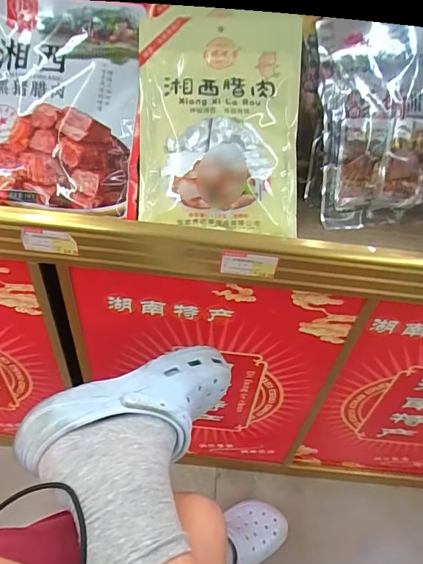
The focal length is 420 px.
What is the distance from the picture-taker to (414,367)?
2.228 ft

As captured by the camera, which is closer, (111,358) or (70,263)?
(70,263)

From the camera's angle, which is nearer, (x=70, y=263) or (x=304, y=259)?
(x=304, y=259)

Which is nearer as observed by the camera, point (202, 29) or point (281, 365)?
point (202, 29)

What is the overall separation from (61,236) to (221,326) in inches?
10.58

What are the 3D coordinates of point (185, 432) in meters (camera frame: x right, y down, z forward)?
(-0.030, 0.172, 0.478)

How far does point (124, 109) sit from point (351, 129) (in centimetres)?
28.1

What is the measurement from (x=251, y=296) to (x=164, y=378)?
0.550 ft

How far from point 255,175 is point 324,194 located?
0.109 metres

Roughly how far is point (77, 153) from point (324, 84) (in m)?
0.319

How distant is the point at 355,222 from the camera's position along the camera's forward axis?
0.567m

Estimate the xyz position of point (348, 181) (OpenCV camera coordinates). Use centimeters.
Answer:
(17.9, -13.2, 54.6)

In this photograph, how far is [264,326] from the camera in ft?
2.083

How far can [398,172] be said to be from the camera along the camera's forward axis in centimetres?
54.4

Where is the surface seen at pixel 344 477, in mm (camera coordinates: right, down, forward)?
(316, 464, 993)

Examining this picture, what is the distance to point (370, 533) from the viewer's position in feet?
3.117

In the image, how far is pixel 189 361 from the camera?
55.7 cm

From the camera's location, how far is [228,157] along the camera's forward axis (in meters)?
0.518

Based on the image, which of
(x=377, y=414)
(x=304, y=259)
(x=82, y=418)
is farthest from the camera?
(x=377, y=414)

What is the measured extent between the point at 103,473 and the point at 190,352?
201mm

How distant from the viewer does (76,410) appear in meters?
0.441

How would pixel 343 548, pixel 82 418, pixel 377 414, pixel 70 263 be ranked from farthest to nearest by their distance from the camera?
pixel 343 548 > pixel 377 414 > pixel 70 263 > pixel 82 418

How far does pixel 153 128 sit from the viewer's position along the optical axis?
514 mm
